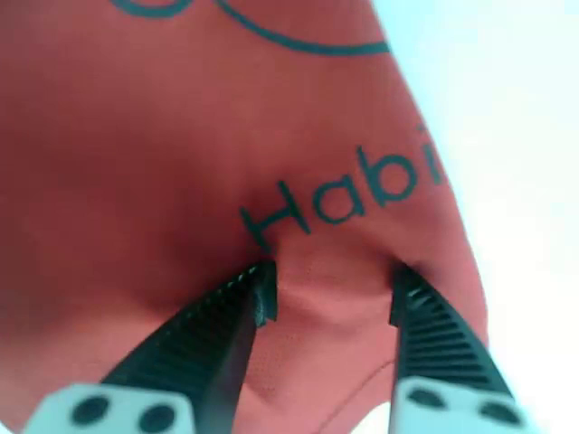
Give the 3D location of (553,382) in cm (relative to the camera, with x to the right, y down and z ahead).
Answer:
(11.6, 7.5, 18.6)

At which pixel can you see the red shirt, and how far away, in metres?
(180, 136), 0.118 metres

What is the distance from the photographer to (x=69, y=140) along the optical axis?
112mm

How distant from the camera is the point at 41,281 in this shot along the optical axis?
120 mm

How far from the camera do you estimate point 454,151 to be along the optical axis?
14.2cm

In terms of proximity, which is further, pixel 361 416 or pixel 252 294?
pixel 361 416

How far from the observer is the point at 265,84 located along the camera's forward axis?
117 millimetres

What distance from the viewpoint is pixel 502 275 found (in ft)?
0.531

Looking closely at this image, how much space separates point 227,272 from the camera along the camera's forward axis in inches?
5.21

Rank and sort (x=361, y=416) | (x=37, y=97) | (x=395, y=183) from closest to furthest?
(x=37, y=97) → (x=395, y=183) → (x=361, y=416)

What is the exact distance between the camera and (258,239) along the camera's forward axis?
0.131 meters

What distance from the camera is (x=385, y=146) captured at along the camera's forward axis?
0.420 feet

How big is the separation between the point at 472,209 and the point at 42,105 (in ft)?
0.463

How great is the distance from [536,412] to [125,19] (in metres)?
0.226

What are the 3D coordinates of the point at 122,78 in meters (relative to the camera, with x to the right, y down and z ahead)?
(-0.048, -0.038, 0.111)

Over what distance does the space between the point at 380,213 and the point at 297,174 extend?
31 mm

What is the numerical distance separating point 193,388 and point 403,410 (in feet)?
0.135

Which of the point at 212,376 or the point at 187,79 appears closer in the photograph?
the point at 212,376
